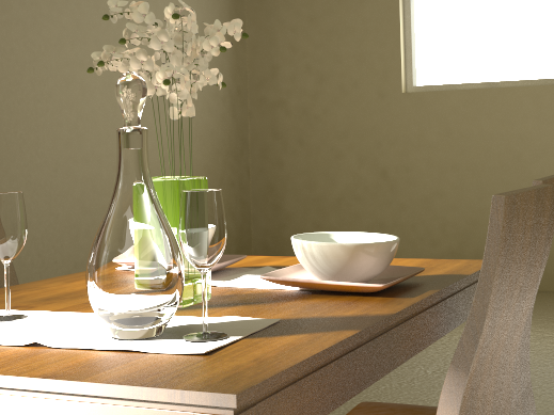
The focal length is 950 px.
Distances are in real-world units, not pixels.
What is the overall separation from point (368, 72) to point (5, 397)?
635cm

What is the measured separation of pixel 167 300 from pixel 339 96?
20.3 ft

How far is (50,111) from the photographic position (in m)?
5.72

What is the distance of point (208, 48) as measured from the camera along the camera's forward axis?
1817 mm

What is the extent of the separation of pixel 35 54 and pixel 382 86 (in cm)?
290

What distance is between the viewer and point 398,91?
7.36 m

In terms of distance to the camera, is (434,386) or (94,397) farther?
(434,386)

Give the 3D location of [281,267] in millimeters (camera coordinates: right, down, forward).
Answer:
(12, 152, 2456)

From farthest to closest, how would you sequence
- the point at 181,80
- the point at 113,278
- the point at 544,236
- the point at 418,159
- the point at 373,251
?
the point at 418,159 → the point at 373,251 → the point at 181,80 → the point at 544,236 → the point at 113,278

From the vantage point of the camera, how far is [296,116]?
777 centimetres

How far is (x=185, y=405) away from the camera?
1.22 meters

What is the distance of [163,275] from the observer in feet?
4.93

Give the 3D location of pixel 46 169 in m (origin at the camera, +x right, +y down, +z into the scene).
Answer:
(-1.36, -0.23, 5.69)

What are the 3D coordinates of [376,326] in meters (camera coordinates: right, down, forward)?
(0.17, 0.20, 1.62)

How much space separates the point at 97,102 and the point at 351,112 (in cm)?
226

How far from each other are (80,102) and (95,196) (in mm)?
607

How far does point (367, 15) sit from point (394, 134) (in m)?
0.98

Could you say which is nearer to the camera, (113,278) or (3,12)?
(113,278)

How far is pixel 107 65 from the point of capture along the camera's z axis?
1835 millimetres

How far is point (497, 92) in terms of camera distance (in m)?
7.01

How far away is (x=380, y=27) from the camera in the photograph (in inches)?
291

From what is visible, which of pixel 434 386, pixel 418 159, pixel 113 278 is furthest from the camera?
pixel 418 159

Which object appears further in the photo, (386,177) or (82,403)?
(386,177)
